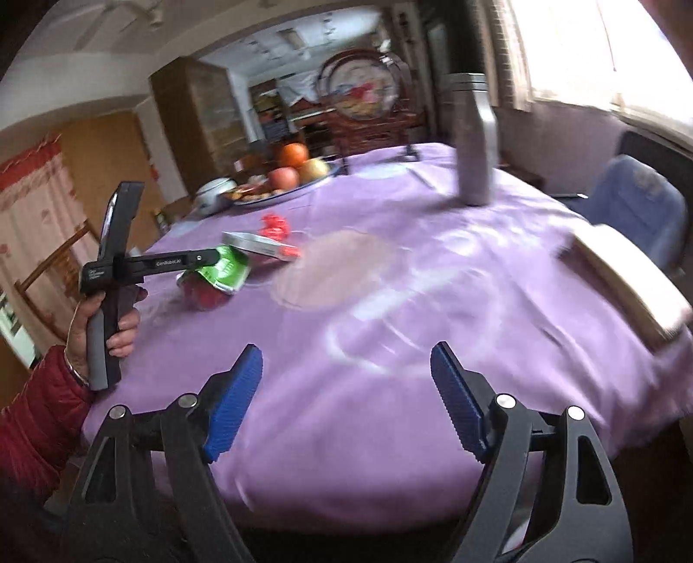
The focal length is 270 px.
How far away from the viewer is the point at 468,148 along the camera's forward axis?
1.080 ft

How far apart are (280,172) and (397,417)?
61.0cm

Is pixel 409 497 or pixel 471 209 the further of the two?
pixel 471 209

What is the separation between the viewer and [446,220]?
344mm

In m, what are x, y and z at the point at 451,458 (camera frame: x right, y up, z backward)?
(0.057, -0.100, -0.114)

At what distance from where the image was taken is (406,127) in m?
0.660

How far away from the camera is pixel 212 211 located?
70.1 centimetres

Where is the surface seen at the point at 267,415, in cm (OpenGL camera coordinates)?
(-5.5, -9.6, -16.0)

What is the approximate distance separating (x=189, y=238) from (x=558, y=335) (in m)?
0.713

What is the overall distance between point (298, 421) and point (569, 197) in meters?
1.025

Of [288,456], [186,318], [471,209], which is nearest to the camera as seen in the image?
[288,456]

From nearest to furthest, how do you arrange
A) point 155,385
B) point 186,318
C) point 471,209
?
point 155,385 → point 186,318 → point 471,209

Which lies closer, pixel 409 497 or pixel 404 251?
pixel 409 497

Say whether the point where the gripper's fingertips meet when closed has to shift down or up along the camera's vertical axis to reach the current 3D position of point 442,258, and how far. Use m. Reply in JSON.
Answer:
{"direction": "up", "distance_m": 0.057}

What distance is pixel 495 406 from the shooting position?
6.8 cm

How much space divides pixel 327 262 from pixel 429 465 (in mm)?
257

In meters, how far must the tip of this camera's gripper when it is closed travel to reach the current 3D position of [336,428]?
0.060

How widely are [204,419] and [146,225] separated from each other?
8.761 ft

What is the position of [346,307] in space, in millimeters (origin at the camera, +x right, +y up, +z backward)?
(-1, -29, -248)

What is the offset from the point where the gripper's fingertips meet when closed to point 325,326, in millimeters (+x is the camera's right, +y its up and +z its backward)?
(-20, -7, -101)

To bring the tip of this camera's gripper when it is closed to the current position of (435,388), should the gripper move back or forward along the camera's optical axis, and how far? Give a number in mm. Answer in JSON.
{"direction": "forward", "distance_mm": 25}

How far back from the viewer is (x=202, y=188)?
69.3 centimetres

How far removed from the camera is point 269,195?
2.027ft

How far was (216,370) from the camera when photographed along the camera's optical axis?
0.212 meters

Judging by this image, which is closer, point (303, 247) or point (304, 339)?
point (304, 339)

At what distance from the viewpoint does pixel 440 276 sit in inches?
10.04

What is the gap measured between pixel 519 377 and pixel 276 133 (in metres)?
5.546
